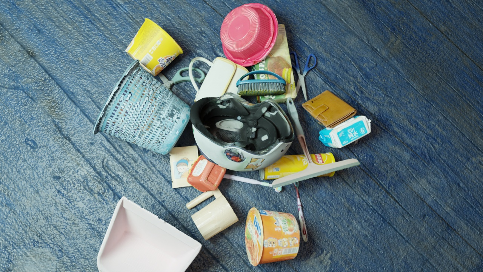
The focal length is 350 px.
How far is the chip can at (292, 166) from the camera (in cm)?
100.9
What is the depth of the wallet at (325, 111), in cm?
104.0
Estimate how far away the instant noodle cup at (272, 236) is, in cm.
93.1
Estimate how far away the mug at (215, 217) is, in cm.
95.7
